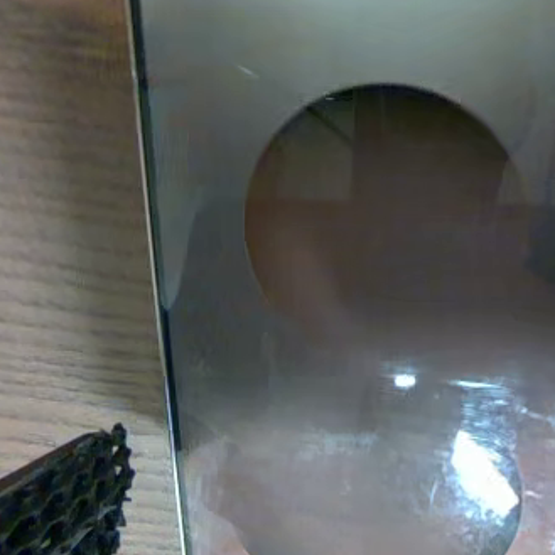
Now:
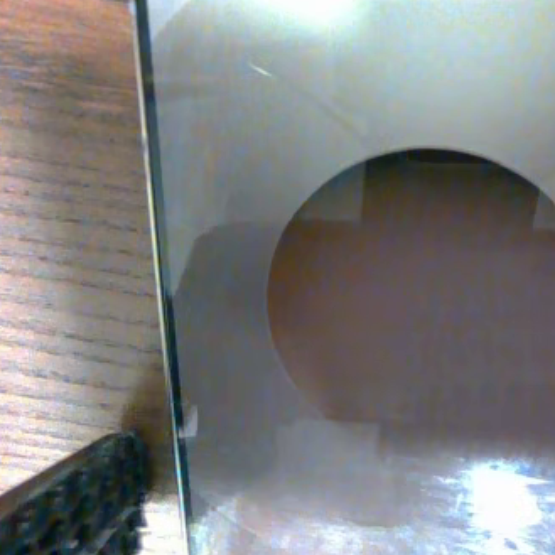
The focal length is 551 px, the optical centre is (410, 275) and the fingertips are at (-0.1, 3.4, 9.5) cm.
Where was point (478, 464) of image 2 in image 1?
[433, 375]
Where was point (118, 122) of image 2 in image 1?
[107, 67]
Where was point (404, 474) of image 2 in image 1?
[370, 386]
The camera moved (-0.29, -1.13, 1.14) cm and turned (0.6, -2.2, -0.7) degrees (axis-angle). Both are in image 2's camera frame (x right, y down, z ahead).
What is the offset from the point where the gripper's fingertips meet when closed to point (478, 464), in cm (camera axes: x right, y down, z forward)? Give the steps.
Match in image 1: (433, 375)
Lens distortion: small
With the camera's turn undone = (433, 375) rotated by (-0.6, 2.2, 0.7) degrees = (453, 382)
Parallax in y = 382 - 464 = -82 px
Pixels from centre = 382 - 275 = 107 px
Depth = (focal length * move down - pixels from centre * move ahead) / parallax = (551 * (-1.13) - 107 * 1.14) / (-82) = (-622.63 - 121.98) / (-82) = -744.61 / (-82) = 9.1 cm
Right of the camera = (x - centre x) * depth / focal length = (478 - 410) * 9.1 / 551 = 1.1 cm
Down from the camera = (y - centre y) * depth / focal length = (464 - 275) * 9.1 / 551 = 3.1 cm
From the fingertips = (right, down, depth) - fingertips = (1.1, 3.1, 9.1) - (-0.1, 3.4, 9.5) = (1.2, -0.3, -0.4) cm
Between the fingers? yes
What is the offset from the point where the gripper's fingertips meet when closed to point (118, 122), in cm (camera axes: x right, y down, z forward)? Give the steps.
Match in image 1: (107, 67)
Lens distortion: small
With the camera's turn undone = (107, 67) rotated by (-0.6, 2.2, 0.7) degrees = (138, 74)
Parallax in y = 74 - 122 = -48 px
Pixels from centre = 74 - 275 = -201 px
Depth = (focal length * move down - pixels from centre * move ahead) / parallax = (551 * (-1.13) - (-201) * 1.14) / (-48) = (-622.63 - (-229.14)) / (-48) = -393.49 / (-48) = 8.2 cm
Right of the camera = (x - centre x) * depth / focal length = (118 - 410) * 8.2 / 551 = -4.3 cm
Down from the camera = (y - centre y) * depth / focal length = (122 - 275) * 8.2 / 551 = -2.3 cm
From the fingertips = (right, down, depth) - fingertips = (-4.3, -2.3, 8.2) - (-0.1, 3.4, 9.5) = (-4.2, -5.7, -1.3) cm
Between the fingers? no
